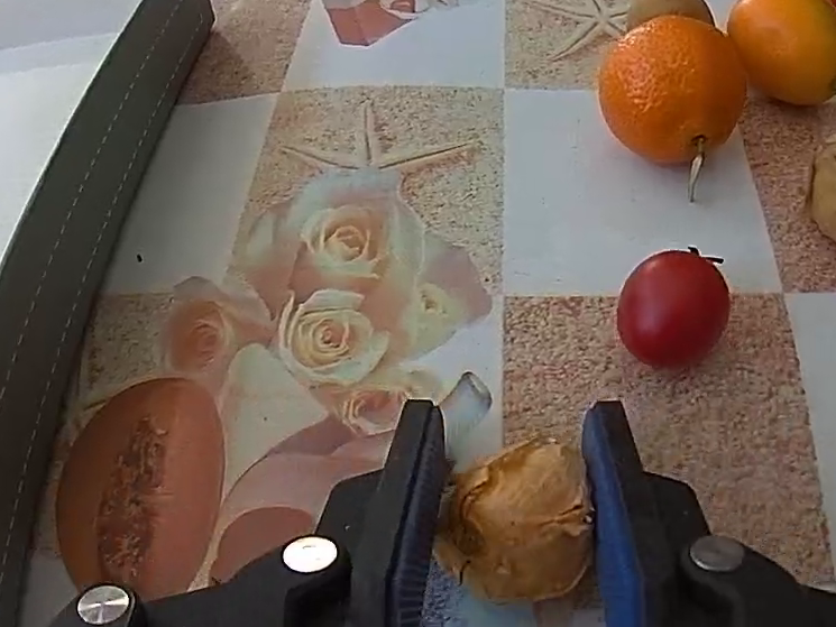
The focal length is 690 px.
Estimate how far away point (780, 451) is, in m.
0.125
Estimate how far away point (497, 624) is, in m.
0.107
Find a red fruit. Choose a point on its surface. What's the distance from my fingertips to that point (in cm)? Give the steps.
Where the fingertips would meet: pixel (508, 431), depth ≈ 13.1 cm
Red fruit: pixel (672, 309), depth ≈ 12.6 cm
Forward = object depth − fingertip depth = 12.6 − 13.1 = -0.5 cm
Right of the fingertips ≈ 3.1 cm
Down from the fingertips ≈ -2.4 cm
Total distance = √(forward² + right² + down²) = √((-0.5)² + 3.1² + (-2.4)²) = 4.0 cm
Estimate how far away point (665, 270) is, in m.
0.129
